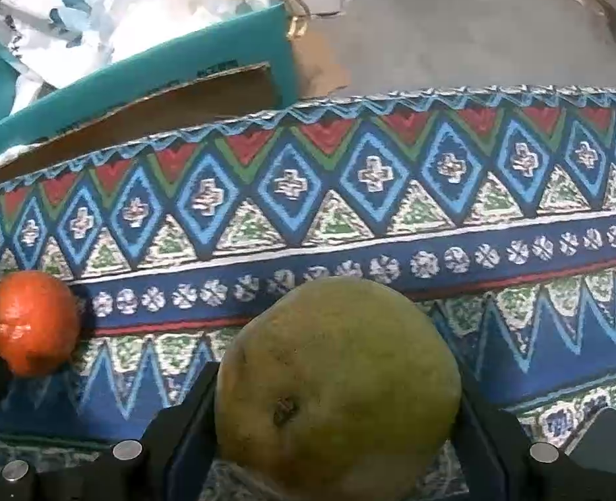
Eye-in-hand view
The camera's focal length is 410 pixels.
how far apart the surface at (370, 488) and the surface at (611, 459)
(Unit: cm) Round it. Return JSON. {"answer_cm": 11}
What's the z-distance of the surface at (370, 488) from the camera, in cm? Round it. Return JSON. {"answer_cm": 7}
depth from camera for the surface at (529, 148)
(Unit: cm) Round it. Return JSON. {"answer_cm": 17}
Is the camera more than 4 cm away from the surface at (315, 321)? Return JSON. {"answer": true}
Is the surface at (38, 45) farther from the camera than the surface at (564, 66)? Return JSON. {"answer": false}
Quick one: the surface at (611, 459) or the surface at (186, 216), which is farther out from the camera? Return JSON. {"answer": "surface at (186, 216)"}
